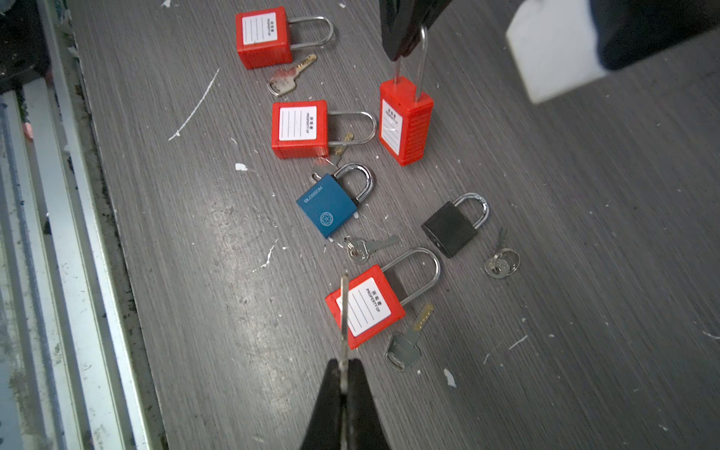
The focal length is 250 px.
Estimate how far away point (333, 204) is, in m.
0.197
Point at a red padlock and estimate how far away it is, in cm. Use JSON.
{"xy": [376, 311], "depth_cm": 17.6}
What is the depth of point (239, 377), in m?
0.192
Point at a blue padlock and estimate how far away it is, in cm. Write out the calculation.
Location: (328, 207)
Edge pixels: (322, 177), (354, 212)
Apparent size = sqrt((354 - 322)^2 + (212 - 177)^2) = 47 px
Physical size: about 3.7 cm
Depth = focal length * physical size / apparent size = 250 * 3.7 / 47 = 19.7 cm
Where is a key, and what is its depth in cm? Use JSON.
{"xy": [281, 83], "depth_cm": 23.2}
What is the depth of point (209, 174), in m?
0.223
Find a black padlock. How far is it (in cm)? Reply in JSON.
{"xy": [448, 228], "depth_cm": 19.2}
